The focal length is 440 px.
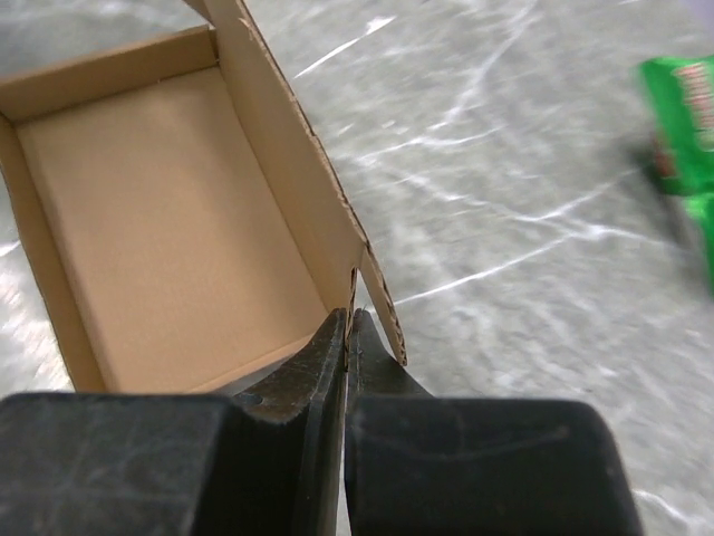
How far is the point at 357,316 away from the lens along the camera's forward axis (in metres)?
0.14

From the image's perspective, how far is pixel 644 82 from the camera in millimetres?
289

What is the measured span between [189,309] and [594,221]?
0.29 m

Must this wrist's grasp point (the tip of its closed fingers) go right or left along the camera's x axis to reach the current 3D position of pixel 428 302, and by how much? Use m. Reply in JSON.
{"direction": "right", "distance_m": 0.047}

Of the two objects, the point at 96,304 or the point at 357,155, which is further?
the point at 357,155

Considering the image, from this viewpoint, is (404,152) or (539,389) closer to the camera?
(539,389)

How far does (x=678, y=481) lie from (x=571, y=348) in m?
0.11

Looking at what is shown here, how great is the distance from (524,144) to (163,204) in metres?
0.26

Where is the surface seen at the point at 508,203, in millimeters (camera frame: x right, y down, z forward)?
(104, -45, 319)

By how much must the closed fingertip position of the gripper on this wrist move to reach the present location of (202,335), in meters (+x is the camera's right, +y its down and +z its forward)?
(-0.087, 0.021, 0.100)

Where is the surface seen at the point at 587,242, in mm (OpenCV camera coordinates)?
(165, -17, 324)

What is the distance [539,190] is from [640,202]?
3.56 inches

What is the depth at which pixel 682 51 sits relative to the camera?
40.7 centimetres

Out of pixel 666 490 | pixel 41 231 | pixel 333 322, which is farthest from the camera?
pixel 666 490

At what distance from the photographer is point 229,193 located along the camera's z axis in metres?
0.27

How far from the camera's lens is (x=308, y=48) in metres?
0.32

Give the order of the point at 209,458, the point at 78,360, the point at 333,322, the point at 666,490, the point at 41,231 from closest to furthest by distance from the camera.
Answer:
the point at 209,458 → the point at 333,322 → the point at 78,360 → the point at 41,231 → the point at 666,490

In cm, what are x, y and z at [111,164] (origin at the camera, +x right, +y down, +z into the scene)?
(-15.5, -6.1, 26.4)

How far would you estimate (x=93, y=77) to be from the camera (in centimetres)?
25.9

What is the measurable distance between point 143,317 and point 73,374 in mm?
44

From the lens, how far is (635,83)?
382 millimetres

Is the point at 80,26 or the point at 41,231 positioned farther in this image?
the point at 80,26

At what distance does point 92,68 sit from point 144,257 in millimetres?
115

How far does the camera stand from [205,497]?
31 mm

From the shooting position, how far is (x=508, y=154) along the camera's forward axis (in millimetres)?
332

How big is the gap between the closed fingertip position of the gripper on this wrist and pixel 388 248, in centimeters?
14.6

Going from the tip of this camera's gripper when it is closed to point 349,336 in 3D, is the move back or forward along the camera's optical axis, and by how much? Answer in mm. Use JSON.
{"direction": "back", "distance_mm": 33}
